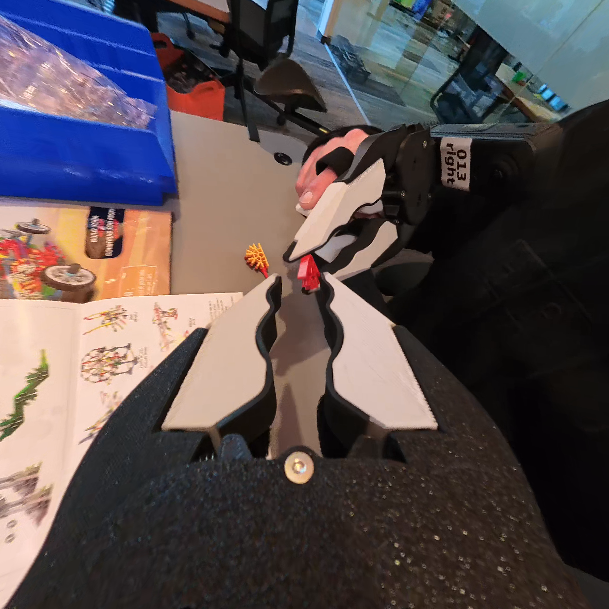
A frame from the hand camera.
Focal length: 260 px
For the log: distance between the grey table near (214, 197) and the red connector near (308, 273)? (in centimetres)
Straight line: 26.9 centimetres.
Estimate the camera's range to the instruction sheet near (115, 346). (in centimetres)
22.1 centimetres or so.
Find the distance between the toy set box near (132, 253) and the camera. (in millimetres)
About 269 millimetres from the camera.
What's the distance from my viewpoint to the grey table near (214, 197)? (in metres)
Roughly 0.365 metres from the viewpoint.
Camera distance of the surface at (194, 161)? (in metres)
Roughly 0.384 metres from the viewpoint.
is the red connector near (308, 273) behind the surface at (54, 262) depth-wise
No
